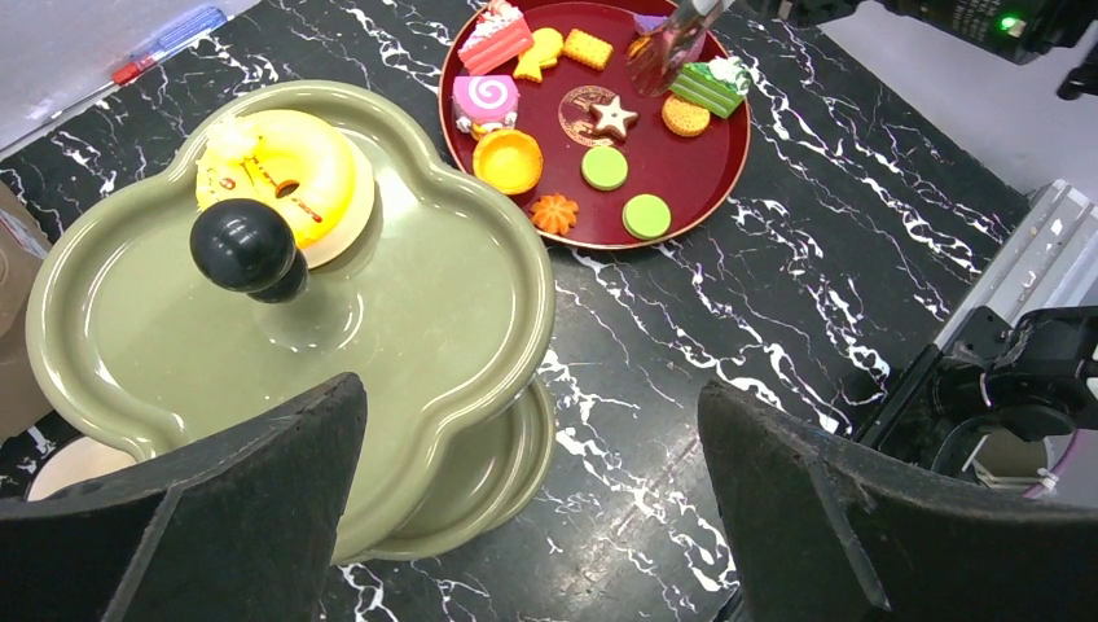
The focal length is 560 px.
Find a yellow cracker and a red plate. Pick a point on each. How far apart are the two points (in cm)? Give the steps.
Yellow cracker: at (588, 51), depth ~ 56.3 cm
Red plate: at (684, 169), depth ~ 55.0 cm
Offset across the image ~ 15.4 cm
Depth offset = 56.3 - 55.0 = 1.3 cm
Total distance = sqrt(offset across the image**2 + depth offset**2) = sqrt(15.4**2 + 1.3**2) = 15.5 cm
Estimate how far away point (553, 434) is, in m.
0.460
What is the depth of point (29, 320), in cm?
20.9
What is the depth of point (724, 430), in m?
0.127
